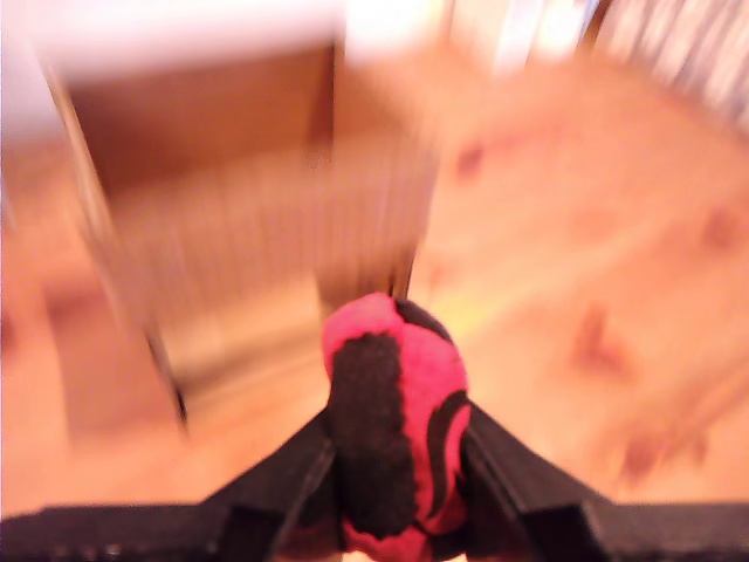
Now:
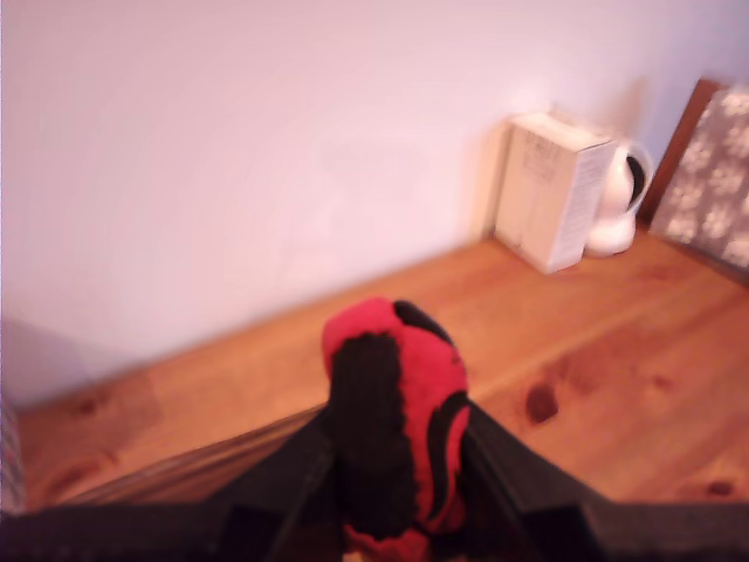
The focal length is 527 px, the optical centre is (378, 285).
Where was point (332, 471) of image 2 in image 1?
on the gripper
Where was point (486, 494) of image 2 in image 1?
on the gripper
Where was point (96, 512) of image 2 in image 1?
on the gripper
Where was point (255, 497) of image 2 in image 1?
on the gripper
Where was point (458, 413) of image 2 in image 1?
on the gripper
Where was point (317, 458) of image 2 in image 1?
on the gripper
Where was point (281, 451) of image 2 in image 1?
on the gripper
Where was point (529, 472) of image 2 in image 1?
on the gripper
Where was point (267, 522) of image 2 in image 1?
on the gripper
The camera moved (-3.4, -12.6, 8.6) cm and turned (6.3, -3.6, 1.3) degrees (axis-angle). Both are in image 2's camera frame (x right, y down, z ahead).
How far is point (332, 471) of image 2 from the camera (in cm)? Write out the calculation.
Same point in image 1: it moves with the camera, so can't triangulate
Depth by eye ≈ 9.4 cm
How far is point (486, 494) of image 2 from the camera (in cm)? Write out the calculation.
Same point in image 1: it moves with the camera, so can't triangulate
Depth by eye ≈ 8.7 cm
